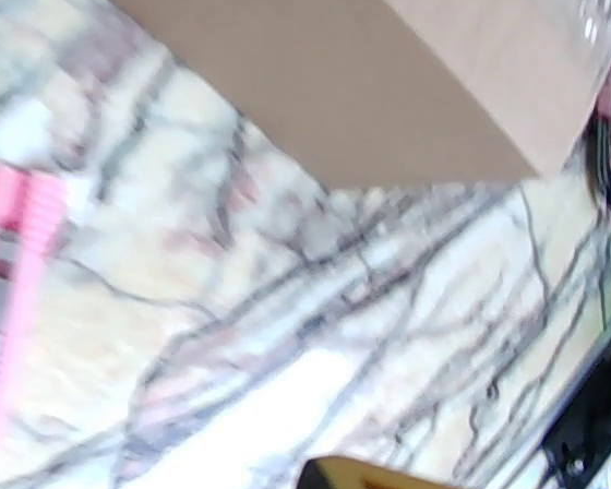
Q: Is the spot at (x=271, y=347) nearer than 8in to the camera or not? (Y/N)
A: N
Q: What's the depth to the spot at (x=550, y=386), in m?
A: 0.462m
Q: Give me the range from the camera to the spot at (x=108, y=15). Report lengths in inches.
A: 12.8in
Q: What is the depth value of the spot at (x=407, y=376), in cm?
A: 40.4cm
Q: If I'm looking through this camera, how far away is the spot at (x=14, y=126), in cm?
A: 30.5cm
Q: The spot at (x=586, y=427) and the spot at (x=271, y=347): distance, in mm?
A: 261mm
